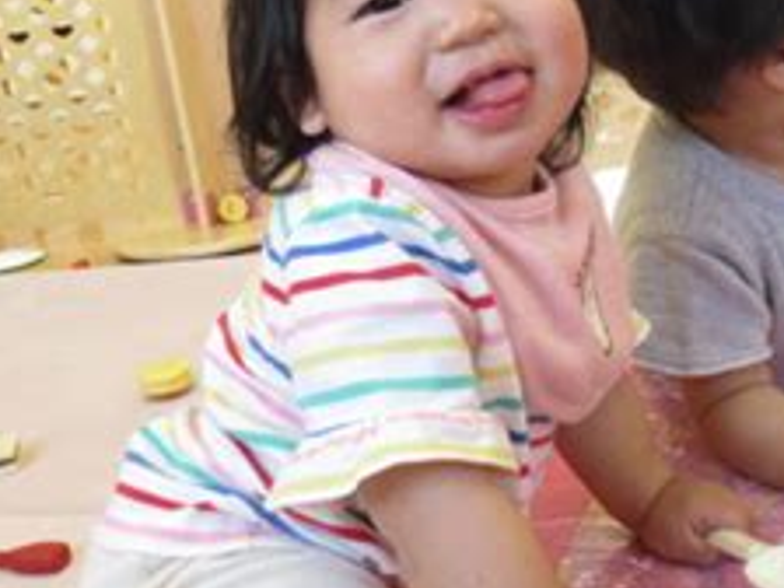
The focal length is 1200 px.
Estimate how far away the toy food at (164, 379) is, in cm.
98.8
